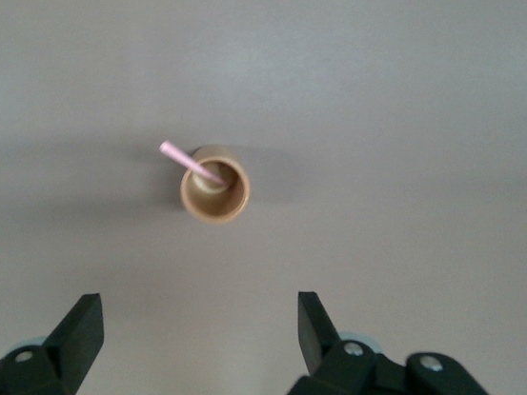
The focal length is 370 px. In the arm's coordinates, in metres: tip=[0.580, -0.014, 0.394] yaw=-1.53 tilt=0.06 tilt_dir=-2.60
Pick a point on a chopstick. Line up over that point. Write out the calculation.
Chopstick: at (192, 163)
Where the gripper would land: (205, 175)
Gap right in the image ~ -0.013 m
Gap up in the image ~ 0.024 m
Image right, in the arm's axes = (cos(yaw), sin(yaw)) = (cos(-1.53), sin(-1.53)) = (0.041, -0.999)
Image up, in the arm's axes = (-sin(yaw), cos(yaw)) = (0.999, 0.041)
Move = gap right * image right + gap up * image up = -0.013 * (0.041, -0.999) + 0.024 * (0.999, 0.041) = (0.023, 0.014) m
Goal = tip + move = (0.580, -0.014) + (0.023, 0.014) = (0.603, 0.000) m
Distance to move = sqrt(0.023**2 + 0.014**2) = 0.027 m
Lined up before the move (within 0.02 m)? 0.027 >= 0.02, so no
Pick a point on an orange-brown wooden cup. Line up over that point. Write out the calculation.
Orange-brown wooden cup: at (215, 189)
Where the gripper would land: (205, 175)
Gap right in the image ~ 0.013 m
Gap up in the image ~ -0.039 m
Image right, in the arm's axes = (cos(yaw), sin(yaw)) = (cos(-1.53), sin(-1.53)) = (0.041, -0.999)
Image up, in the arm's axes = (-sin(yaw), cos(yaw)) = (0.999, 0.041)
Move = gap right * image right + gap up * image up = 0.013 * (0.041, -0.999) + (-0.039) * (0.999, 0.041) = (-0.038, -0.015) m
Goal = tip + move = (0.580, -0.014) + (-0.038, -0.015) = (0.542, -0.029) m
Distance to move = sqrt((-0.038)**2 + (-0.015)**2) = 0.041 m
Lined up before the move (within 0.02 m)? 0.041 >= 0.02, so no
